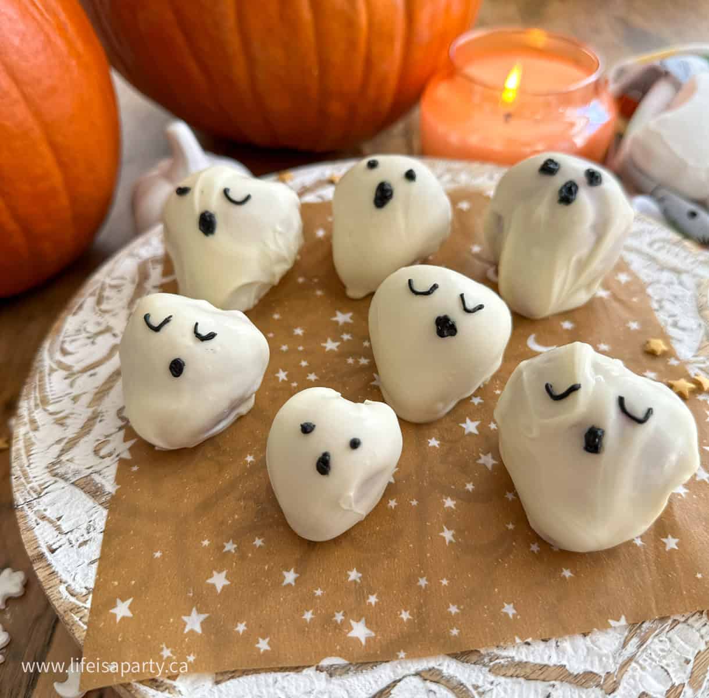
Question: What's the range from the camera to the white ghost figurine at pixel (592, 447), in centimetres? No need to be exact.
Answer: Estimated at 23 centimetres.

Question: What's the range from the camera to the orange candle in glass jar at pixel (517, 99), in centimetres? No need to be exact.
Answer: Estimated at 33 centimetres.

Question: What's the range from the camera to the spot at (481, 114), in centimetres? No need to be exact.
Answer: Estimated at 34 centimetres.

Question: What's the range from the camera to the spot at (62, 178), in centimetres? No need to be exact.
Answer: Estimated at 31 centimetres.

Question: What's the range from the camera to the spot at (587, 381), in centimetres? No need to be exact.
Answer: Estimated at 24 centimetres.

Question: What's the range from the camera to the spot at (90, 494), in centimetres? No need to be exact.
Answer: Estimated at 26 centimetres.

